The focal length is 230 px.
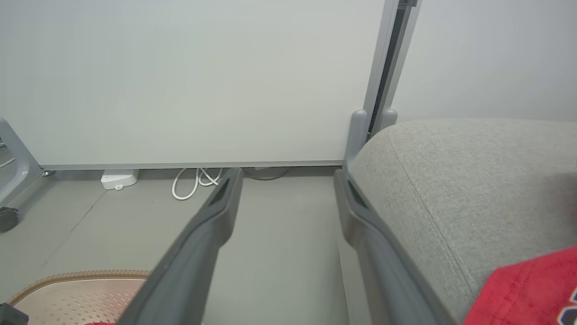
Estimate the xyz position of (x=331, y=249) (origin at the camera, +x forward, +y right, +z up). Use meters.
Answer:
(0.545, 0.101, -0.207)

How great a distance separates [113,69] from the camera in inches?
19.79

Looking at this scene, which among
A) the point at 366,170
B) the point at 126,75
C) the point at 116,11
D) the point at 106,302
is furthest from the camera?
the point at 126,75

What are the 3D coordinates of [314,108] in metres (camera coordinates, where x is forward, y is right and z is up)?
(0.581, 0.064, 0.136)

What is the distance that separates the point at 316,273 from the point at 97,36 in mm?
679

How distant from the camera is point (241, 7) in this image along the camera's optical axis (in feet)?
1.460

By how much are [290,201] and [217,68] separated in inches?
15.41

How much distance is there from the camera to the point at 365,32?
0.480 metres

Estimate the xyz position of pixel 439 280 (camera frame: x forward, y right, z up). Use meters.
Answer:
(0.168, 0.114, -0.089)

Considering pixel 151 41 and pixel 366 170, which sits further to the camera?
pixel 151 41

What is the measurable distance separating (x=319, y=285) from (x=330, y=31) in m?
0.530

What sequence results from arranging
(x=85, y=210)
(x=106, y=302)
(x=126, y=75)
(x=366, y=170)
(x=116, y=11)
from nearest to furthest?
(x=366, y=170)
(x=106, y=302)
(x=116, y=11)
(x=126, y=75)
(x=85, y=210)

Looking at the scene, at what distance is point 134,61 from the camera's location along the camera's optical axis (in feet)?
1.627

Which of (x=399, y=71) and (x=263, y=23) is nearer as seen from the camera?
(x=263, y=23)

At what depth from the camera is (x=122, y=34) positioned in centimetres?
46.3

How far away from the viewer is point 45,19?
0.436 metres

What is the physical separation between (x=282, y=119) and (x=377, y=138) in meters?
0.300

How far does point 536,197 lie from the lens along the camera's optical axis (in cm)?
18.5

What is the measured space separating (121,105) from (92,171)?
0.364m

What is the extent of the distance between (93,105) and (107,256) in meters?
0.365

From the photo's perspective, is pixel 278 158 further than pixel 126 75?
Yes

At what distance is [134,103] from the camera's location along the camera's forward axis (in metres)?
0.554

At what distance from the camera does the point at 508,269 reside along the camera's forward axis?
0.468 ft
